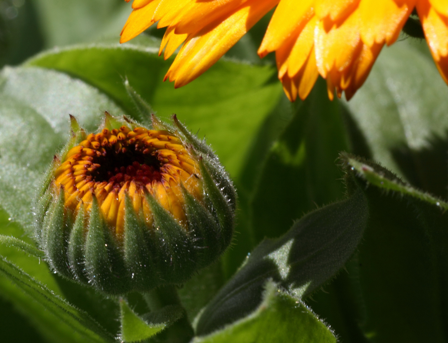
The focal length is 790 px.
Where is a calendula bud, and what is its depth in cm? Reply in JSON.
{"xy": [134, 206], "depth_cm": 7.4}
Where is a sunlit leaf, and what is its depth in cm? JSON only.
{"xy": [273, 323], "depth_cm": 7.4}
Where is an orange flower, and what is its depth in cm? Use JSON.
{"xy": [128, 174], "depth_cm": 7.8}
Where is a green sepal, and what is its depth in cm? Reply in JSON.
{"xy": [137, 250], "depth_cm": 7.3}
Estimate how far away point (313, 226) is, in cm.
8.4
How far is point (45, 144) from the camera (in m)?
0.105
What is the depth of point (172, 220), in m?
0.074
